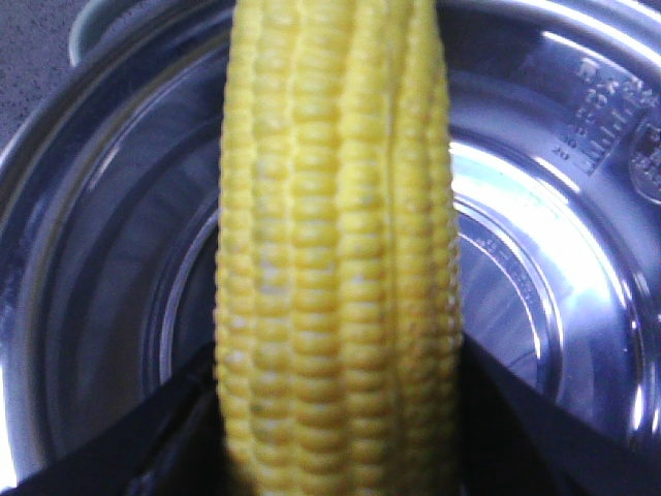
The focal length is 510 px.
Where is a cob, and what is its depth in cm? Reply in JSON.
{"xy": [336, 258], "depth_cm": 7.8}
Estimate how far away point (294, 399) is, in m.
0.08
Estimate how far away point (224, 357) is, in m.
0.08
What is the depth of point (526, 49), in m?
0.18
